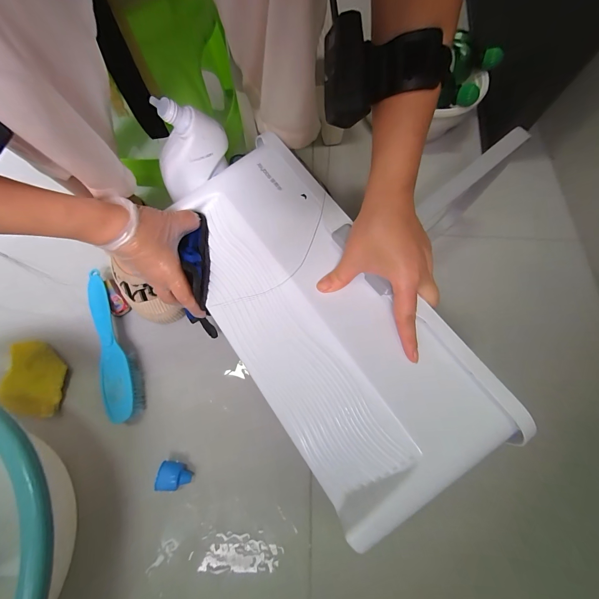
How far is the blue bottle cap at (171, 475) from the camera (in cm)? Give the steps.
Opposite edges: (156, 475), (193, 475)
Actual size parallel to the image plane ≈ 4.8 cm
Apparent size = 193 - 156 = 37 px
Focal length ≈ 280 px
Depth = focal length × actual size / apparent size = 280 × 4.8 / 37 = 36.3 cm
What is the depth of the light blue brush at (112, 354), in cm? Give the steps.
Opposite edges: (98, 270), (119, 424)
Actual size parallel to the image plane ≈ 22.9 cm
Apparent size = √((119 - 98)² + (424 - 270)²) = 155 px
Depth = focal length × actual size / apparent size = 280 × 22.9 / 155 = 41.4 cm
